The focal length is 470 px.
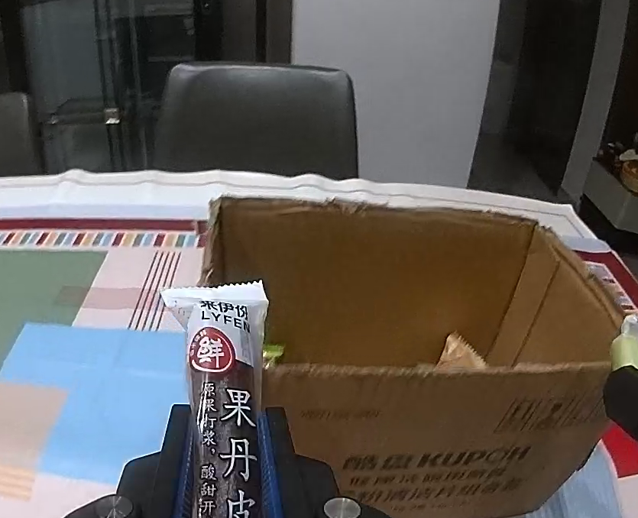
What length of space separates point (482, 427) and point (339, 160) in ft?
2.421

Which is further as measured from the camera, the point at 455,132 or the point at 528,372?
the point at 455,132

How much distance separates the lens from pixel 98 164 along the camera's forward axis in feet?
5.055

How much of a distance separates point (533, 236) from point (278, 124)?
2.105 feet

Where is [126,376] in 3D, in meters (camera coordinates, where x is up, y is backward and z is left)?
(-0.093, -0.343, 0.152)

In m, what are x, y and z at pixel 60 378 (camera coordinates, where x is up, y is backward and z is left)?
(-0.096, -0.330, 0.207)

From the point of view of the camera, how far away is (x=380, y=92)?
4.356ft

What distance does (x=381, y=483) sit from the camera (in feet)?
0.719

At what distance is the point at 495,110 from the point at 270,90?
298.9 cm

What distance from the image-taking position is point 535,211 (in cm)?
69.7

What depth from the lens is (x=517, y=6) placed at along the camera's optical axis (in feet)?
9.576

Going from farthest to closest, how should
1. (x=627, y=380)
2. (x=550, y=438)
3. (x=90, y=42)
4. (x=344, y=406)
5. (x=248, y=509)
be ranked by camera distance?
(x=90, y=42), (x=550, y=438), (x=344, y=406), (x=627, y=380), (x=248, y=509)

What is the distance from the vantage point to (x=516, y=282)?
0.343 meters

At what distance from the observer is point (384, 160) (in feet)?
4.767

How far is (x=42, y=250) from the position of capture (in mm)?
473

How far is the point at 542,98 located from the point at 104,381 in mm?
3308

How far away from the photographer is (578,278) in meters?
0.275

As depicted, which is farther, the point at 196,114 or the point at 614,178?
the point at 614,178

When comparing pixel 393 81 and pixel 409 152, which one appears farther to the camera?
pixel 409 152

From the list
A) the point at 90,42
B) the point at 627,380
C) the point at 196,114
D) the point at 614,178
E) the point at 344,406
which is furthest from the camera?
the point at 614,178

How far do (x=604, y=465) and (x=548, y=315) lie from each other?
15.4cm

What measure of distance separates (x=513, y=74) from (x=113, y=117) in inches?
115.91

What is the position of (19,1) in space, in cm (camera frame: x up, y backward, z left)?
(89.0, -114.9, 92.3)
